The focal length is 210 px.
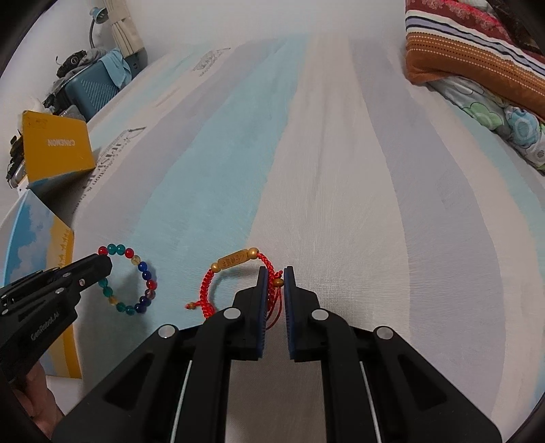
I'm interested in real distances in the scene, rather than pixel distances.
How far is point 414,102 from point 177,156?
522 mm

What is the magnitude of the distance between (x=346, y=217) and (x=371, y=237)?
31 mm

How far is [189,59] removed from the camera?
63.6 cm

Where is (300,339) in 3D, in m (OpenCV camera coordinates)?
(0.008, 0.042, 0.066)

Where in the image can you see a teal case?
(92,85)

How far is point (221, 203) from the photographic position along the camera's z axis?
0.22 metres

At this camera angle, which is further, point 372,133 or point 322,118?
point 322,118

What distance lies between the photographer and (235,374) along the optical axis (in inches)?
4.95

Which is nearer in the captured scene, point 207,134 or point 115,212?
point 115,212

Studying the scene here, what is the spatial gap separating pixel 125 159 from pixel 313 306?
40.4 cm

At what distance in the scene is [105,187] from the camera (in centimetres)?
26.7

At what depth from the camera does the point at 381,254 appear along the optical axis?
0.17 metres

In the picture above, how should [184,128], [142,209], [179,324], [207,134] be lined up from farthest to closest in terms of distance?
[184,128] → [207,134] → [142,209] → [179,324]

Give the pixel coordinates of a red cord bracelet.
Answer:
[238,283]

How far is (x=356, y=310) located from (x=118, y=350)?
0.23m

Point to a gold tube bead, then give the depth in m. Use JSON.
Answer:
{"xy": [233, 260], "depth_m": 0.143}

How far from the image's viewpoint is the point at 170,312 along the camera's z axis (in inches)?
6.07

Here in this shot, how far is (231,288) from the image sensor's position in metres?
0.16

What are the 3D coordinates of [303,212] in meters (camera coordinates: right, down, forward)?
(0.025, -0.009, 0.204)

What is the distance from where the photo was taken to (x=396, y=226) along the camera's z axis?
0.18 m
